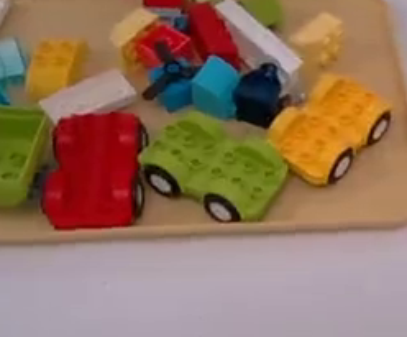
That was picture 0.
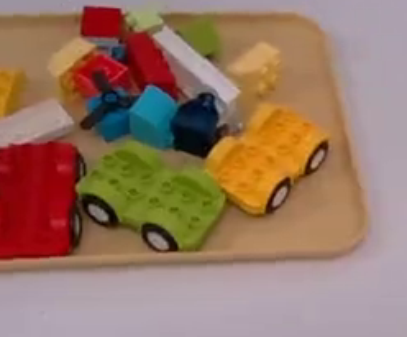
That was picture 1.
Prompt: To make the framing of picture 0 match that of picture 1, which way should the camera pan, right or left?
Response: right

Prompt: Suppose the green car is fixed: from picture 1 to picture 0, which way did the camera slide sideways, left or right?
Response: left

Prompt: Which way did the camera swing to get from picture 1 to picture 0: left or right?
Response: left

